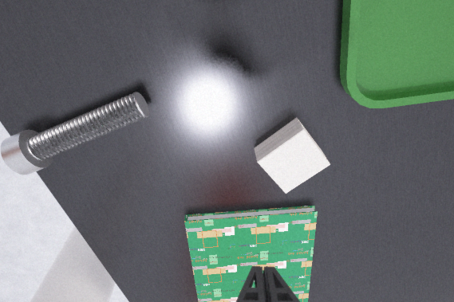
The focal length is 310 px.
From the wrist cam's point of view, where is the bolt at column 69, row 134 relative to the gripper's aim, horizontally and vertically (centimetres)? left: 12.9, then up: 1.9
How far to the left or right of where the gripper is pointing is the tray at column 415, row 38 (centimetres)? right: 11.9
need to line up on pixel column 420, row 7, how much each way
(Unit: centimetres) right: 11.7, then up: 9.9
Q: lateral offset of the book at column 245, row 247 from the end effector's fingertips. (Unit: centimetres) left: 0.1
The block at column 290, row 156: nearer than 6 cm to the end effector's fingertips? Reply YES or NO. NO
